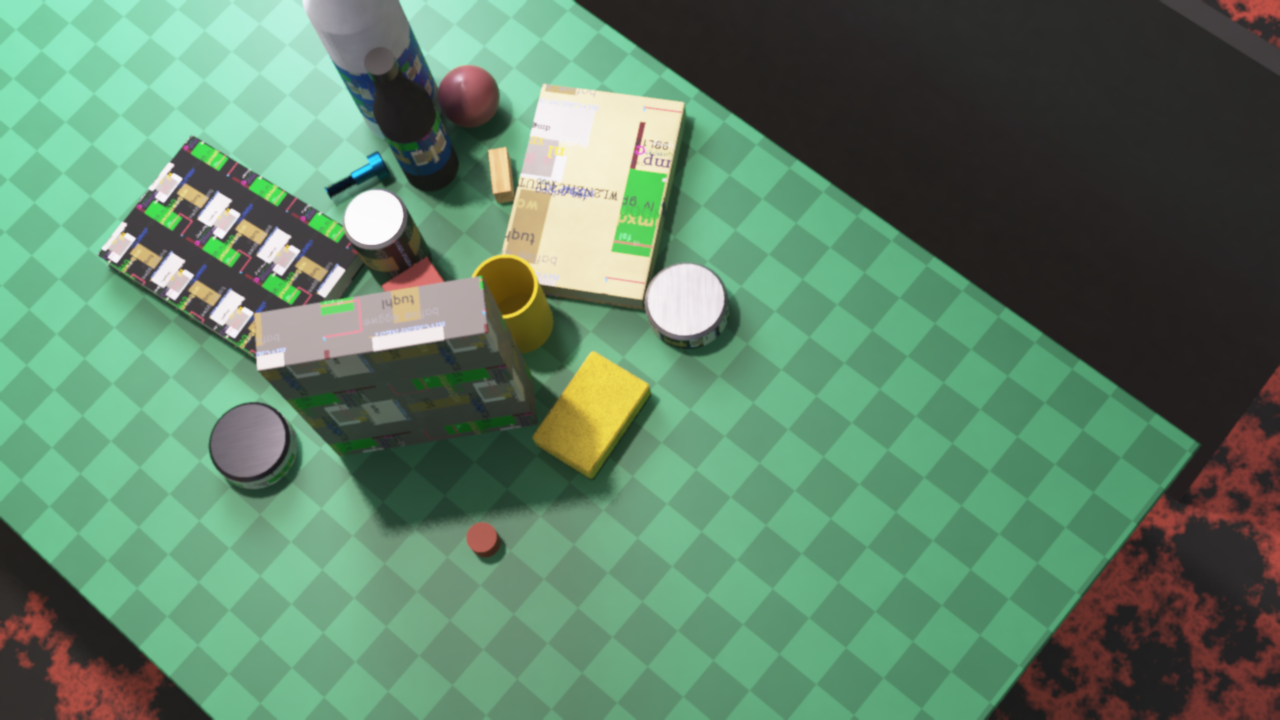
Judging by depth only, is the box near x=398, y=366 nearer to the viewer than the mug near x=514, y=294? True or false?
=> True
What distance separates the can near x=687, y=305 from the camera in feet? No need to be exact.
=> Maybe 6 ft.
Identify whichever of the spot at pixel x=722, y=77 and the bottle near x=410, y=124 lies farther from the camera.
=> The spot at pixel x=722, y=77 is more distant.
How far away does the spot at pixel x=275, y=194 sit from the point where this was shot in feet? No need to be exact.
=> Depth: 6 ft.
